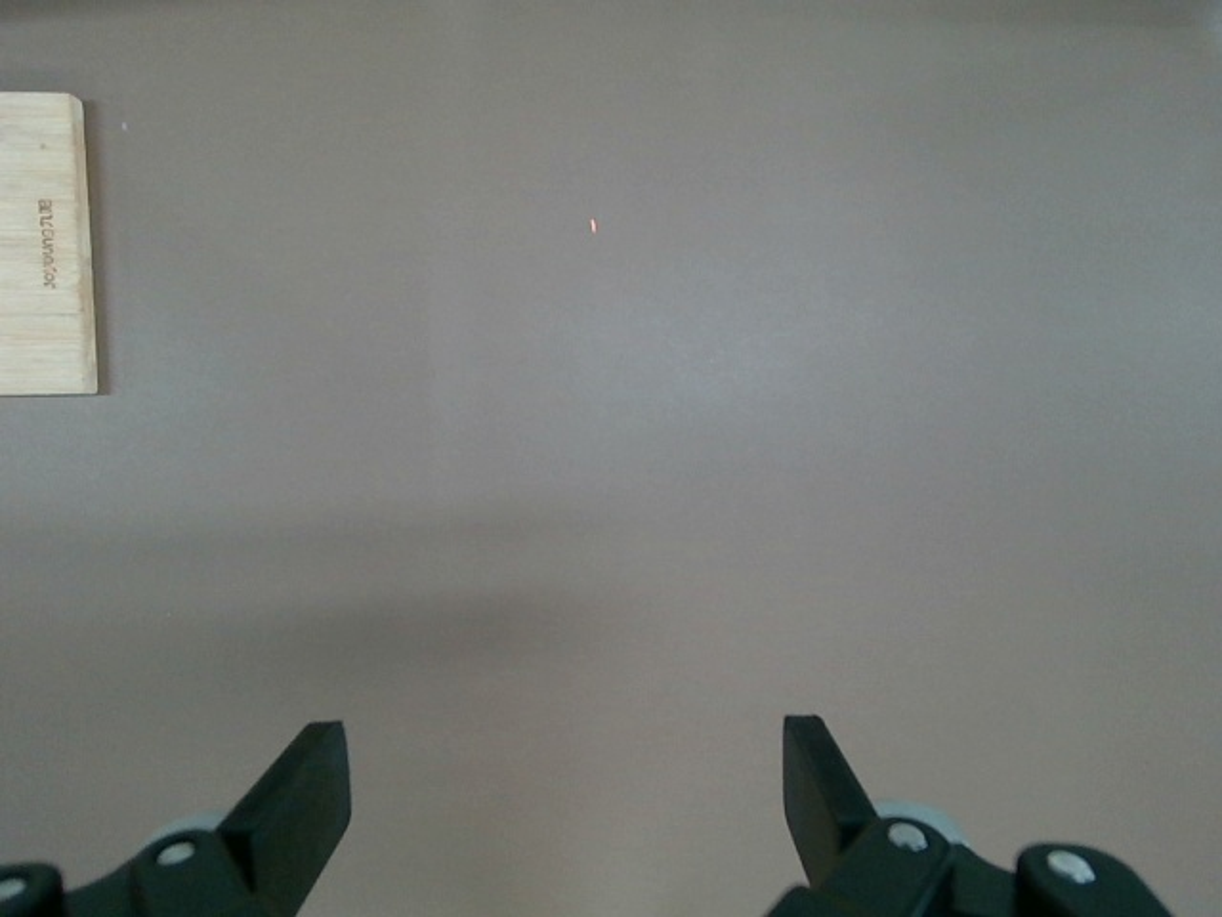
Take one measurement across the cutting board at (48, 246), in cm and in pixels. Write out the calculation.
True size ≈ 24.0 cm
Edge pixels: (48, 94), (48, 392)
Size in pixels = 392 - 94 = 298 px
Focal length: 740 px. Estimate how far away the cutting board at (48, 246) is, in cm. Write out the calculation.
Depth = focal length · true size / size in pixels = 740 · 24.0 / 298 = 59.6 cm
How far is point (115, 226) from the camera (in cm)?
60.6
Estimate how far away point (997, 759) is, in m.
0.650
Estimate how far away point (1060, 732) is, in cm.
65.2
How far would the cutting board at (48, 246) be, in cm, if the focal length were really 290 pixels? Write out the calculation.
Depth = focal length · true size / size in pixels = 290 · 24.0 / 298 = 23.4 cm
